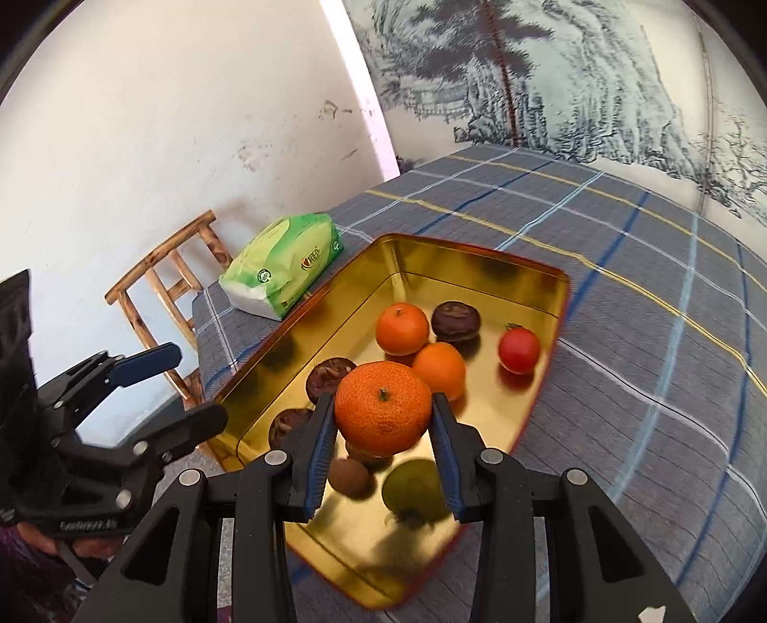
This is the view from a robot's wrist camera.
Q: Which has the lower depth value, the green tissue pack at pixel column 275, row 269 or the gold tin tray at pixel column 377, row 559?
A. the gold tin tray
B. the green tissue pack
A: A. the gold tin tray
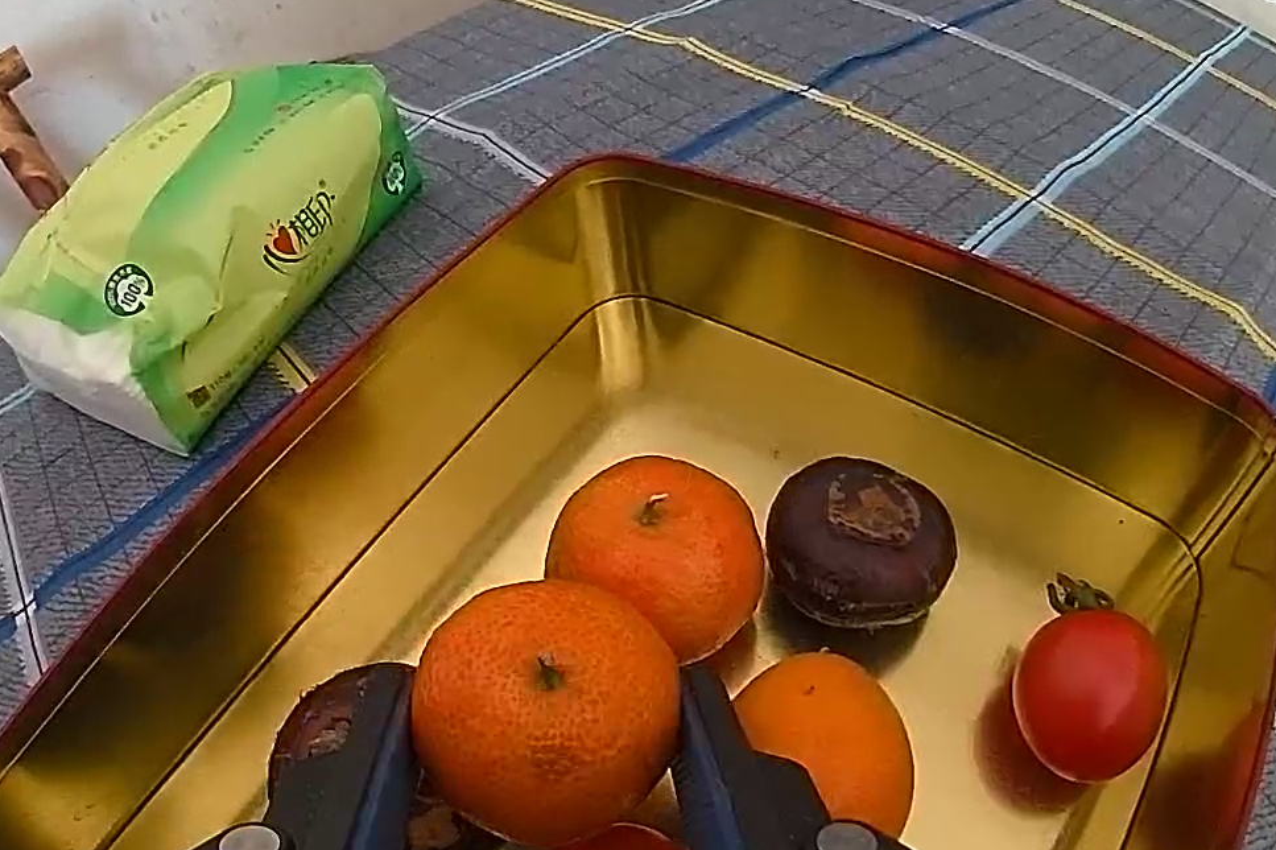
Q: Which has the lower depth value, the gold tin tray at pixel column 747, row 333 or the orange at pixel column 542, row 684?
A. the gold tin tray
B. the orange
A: B. the orange
